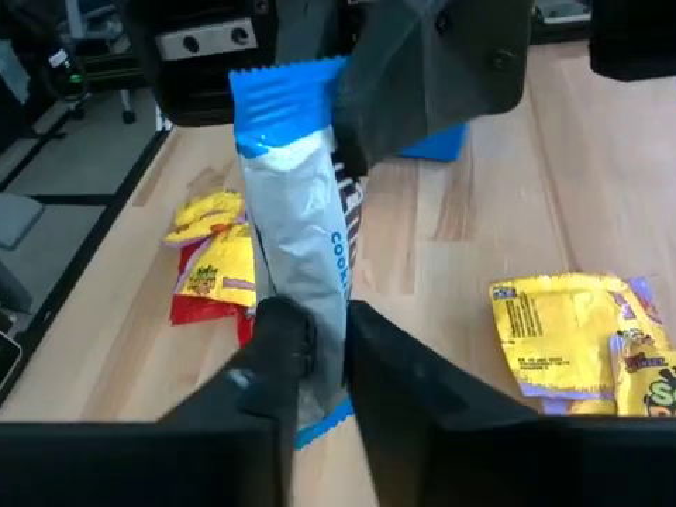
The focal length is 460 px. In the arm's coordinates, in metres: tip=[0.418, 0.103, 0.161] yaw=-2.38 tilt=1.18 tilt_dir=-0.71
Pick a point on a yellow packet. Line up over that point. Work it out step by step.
Yellow packet: pixel (673, 385)
Spot straight below the gripper: (332, 328)
Error right in the image ≈ 0.143 m
Error up in the image ≈ 0.045 m (measured parallel to the ground, though from here the point appears below the landing spot)
Image right, in the arm's axes = (cos(yaw), sin(yaw)) = (cos(-2.38), sin(-2.38)) = (-0.724, -0.690)
Image up, in the arm's axes = (-sin(yaw), cos(yaw)) = (0.690, -0.724)
Move = error right * image right + error up * image up = 0.143 * (-0.724, -0.690) + 0.045 * (0.690, -0.724) = (-0.072, -0.131) m
Target = tip + move = (0.418, 0.103) + (-0.072, -0.131) = (0.346, -0.028) m
Length of the move = sqrt((-0.072)^2 + (-0.131)^2) = 0.149 m
Already lined up (within 0.02 m)? 0.149 >= 0.02, so no
